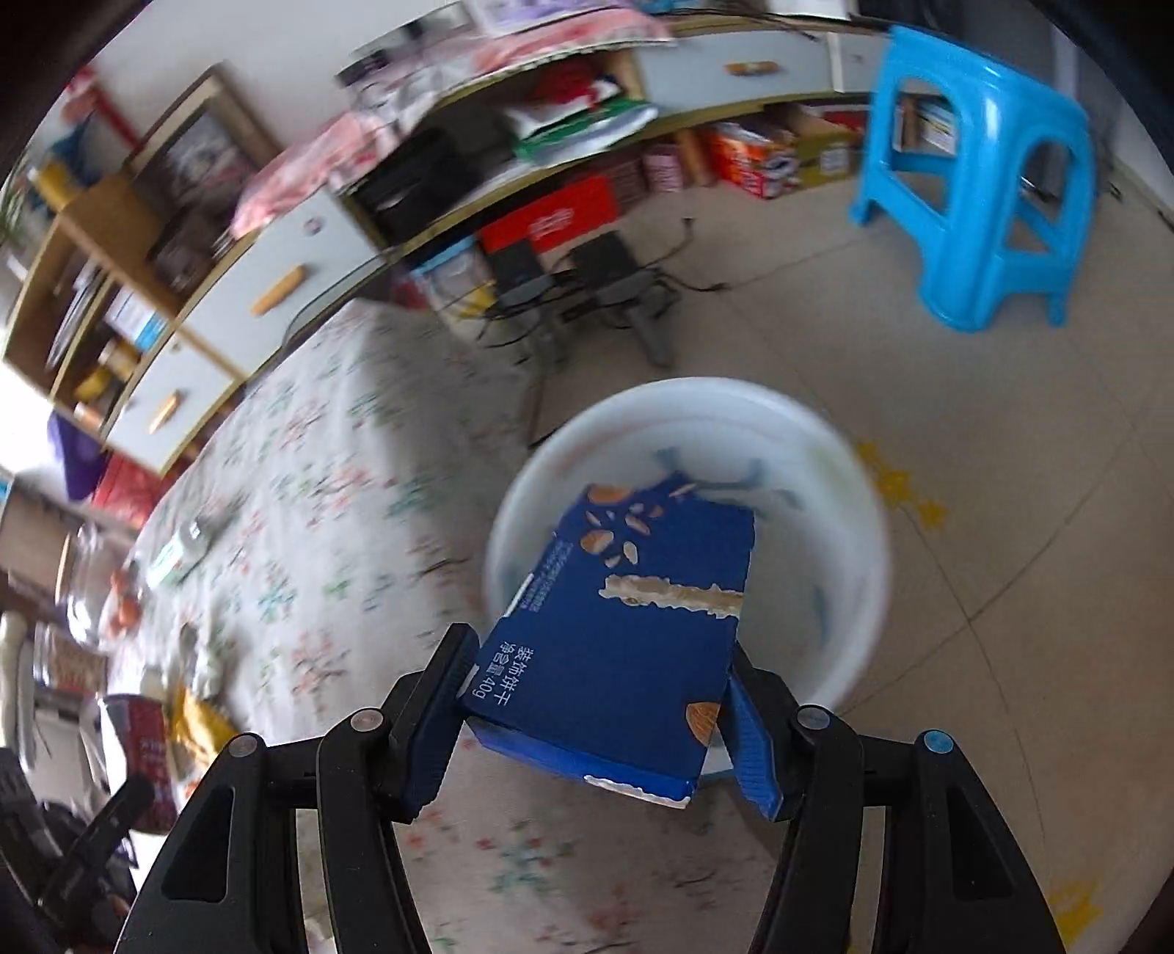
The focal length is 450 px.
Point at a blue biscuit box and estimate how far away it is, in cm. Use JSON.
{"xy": [601, 674], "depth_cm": 9.6}
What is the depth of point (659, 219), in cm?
77.5
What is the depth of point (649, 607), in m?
0.110
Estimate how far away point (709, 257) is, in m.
0.691
